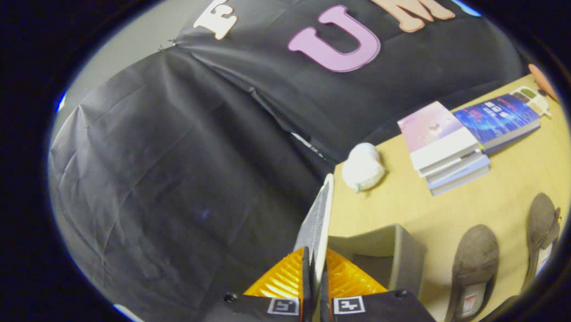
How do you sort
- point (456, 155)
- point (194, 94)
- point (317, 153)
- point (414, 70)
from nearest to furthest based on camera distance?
point (456, 155) → point (414, 70) → point (194, 94) → point (317, 153)

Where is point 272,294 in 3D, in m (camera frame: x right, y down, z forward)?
(-0.011, 0.077, 0.067)

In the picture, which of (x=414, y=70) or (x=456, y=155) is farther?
(x=414, y=70)

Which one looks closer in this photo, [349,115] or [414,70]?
[414,70]

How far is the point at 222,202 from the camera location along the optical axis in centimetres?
58.5

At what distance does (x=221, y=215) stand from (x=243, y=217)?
0.082 meters

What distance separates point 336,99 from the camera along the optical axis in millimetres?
713

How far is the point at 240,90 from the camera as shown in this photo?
784 millimetres

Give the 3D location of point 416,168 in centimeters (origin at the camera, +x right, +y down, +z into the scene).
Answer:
(26.6, 1.2, 30.0)

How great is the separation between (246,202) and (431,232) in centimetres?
57.6

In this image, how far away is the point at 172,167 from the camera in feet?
1.792

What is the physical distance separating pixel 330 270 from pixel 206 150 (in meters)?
0.634

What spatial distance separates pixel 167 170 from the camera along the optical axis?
53.4 centimetres

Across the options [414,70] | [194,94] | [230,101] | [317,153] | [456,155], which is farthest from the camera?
[317,153]

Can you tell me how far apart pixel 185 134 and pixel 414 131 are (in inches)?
29.65

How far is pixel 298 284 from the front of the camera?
7.6cm

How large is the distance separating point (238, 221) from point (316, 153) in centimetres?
54.8

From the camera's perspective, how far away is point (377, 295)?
0.051 meters

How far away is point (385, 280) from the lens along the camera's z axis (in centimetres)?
23.8

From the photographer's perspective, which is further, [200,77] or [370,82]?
[200,77]

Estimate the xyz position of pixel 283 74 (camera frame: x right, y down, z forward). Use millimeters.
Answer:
(-27, -438, 712)

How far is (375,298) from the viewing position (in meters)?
0.049

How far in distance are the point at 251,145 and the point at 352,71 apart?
534 millimetres
